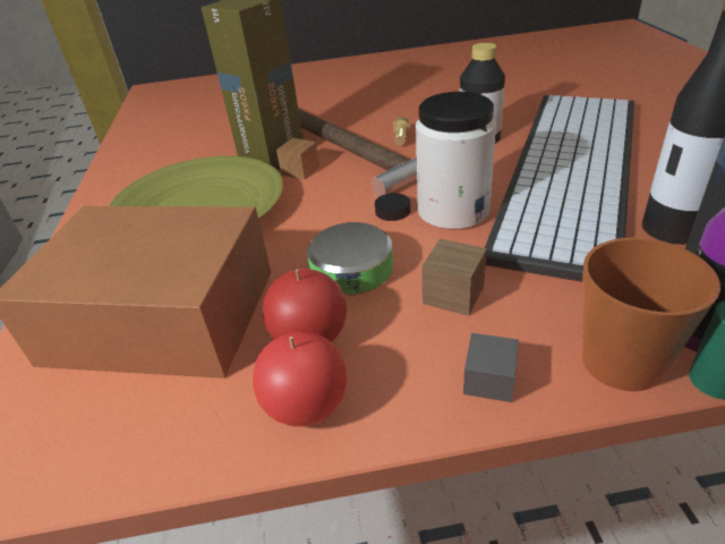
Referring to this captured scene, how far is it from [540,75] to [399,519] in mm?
864

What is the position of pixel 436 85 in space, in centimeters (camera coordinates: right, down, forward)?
(13.0, -32.7, 95.8)

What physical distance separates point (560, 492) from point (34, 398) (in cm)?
96.0

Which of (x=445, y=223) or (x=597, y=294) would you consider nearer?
(x=597, y=294)

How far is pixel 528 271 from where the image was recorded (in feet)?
1.75

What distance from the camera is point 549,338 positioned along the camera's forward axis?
1.532 feet

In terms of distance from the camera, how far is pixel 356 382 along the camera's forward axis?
446 millimetres

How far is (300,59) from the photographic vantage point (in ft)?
3.67

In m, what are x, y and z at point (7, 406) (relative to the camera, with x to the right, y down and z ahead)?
(-0.298, 0.113, 0.458)

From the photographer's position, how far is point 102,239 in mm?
497

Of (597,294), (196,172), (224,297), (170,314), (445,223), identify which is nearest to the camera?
(597,294)

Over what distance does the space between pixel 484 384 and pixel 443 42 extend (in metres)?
0.93

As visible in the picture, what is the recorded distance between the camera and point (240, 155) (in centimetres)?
76.7

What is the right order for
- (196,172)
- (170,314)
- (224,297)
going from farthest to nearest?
1. (196,172)
2. (224,297)
3. (170,314)

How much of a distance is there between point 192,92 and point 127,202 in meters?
0.44

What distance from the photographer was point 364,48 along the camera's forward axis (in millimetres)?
1124

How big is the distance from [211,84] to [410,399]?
0.85 metres

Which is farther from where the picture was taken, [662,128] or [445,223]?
[662,128]

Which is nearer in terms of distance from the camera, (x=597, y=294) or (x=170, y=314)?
(x=597, y=294)

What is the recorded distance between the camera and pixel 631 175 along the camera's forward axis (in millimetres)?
666

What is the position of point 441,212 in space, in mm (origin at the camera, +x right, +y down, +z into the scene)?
(85, -64, 589)

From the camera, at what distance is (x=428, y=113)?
0.54 m

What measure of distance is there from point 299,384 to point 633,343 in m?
0.23
